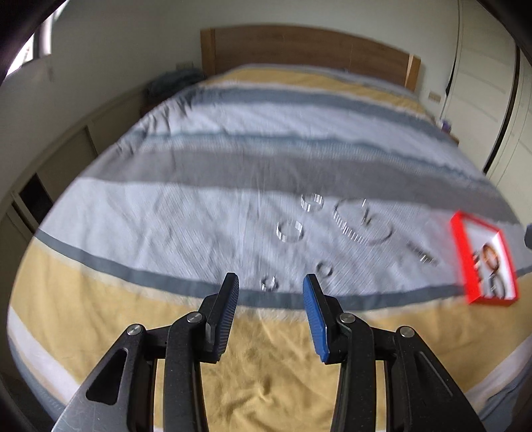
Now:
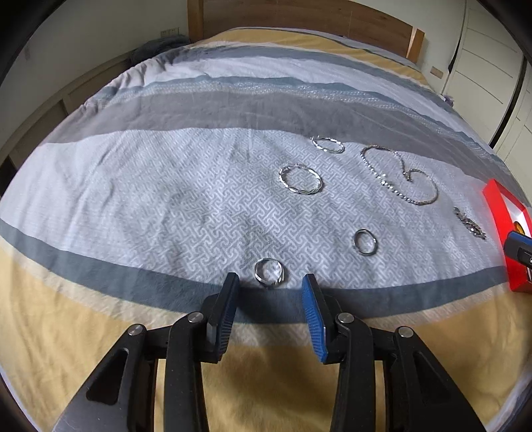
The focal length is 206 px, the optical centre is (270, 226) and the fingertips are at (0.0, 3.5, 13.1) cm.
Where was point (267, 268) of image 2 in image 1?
[267, 282]
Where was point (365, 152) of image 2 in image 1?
[338, 206]
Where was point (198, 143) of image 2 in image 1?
[225, 202]
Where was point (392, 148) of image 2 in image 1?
[363, 197]
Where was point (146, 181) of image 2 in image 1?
[194, 228]
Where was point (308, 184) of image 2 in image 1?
[293, 235]
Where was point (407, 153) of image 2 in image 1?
[375, 200]
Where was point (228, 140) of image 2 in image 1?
[245, 200]
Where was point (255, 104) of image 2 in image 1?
[263, 166]
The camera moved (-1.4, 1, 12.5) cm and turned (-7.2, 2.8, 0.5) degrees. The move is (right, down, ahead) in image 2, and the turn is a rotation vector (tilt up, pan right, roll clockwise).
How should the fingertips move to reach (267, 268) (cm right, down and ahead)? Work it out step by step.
Match in image 1: (267, 282)
Lens distortion: too large to triangulate
Depth by eye ≈ 13.0 cm
Right of the camera = (x - centre x) * depth / focal length = (267 - 270) * 13.0 / 206 = -0.2 cm
Down from the camera = (y - centre y) * depth / focal length = (268 - 226) * 13.0 / 206 = 2.7 cm
From the fingertips = (right, down, depth) - fingertips = (-0.2, 2.7, 13.0) - (0.0, 3.5, 13.1) = (-0.2, -0.8, -0.1) cm
Would closing now pinch that exact spot? yes
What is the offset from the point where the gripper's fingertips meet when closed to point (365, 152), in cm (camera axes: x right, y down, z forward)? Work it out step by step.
Match in image 1: (338, 206)
Lens distortion: too large to triangulate
Depth by eye ≈ 21.6 cm
Right of the camera ≈ 11.4 cm
Down from the camera ≈ -8.9 cm
From the fingertips = (right, down, depth) - fingertips = (11.4, -8.9, 21.6) - (0.0, 3.5, 13.1) = (11.4, -12.4, 8.5) cm
Would closing now pinch that exact spot? no
